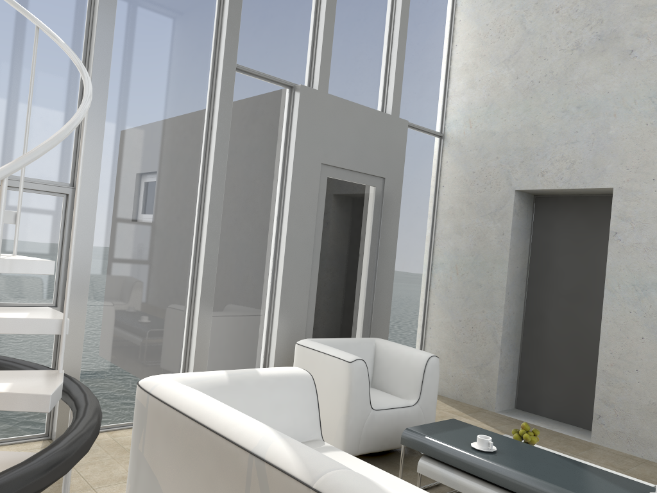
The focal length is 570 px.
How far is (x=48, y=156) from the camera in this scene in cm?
355

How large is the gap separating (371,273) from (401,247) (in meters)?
0.58

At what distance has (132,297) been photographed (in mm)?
3952

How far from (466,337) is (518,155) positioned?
184 centimetres

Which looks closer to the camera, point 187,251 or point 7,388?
point 7,388

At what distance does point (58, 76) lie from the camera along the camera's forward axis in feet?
11.7

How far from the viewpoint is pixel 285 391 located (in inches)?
114

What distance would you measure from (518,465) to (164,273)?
2.63 metres

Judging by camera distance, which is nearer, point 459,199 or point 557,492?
point 557,492

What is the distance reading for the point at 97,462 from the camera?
3.32m

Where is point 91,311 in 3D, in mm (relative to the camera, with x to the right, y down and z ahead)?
(-1572, 428, 3772)

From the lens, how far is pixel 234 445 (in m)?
1.92

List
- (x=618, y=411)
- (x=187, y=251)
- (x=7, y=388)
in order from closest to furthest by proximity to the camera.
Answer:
(x=7, y=388) < (x=187, y=251) < (x=618, y=411)

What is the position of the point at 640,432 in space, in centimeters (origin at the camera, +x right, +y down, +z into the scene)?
(241, 144, 440)

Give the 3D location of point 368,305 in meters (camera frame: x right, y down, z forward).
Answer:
(0.38, 0.56, 5.36)

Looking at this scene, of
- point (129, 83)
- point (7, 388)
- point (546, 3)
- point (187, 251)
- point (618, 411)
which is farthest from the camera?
point (546, 3)

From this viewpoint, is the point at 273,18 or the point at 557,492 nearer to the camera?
the point at 557,492

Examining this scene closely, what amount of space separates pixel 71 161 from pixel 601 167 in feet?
13.5

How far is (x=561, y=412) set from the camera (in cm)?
523

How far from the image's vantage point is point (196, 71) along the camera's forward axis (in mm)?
4174

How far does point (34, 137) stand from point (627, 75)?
14.7 ft

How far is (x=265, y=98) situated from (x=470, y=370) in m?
3.22

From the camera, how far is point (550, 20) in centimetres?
523
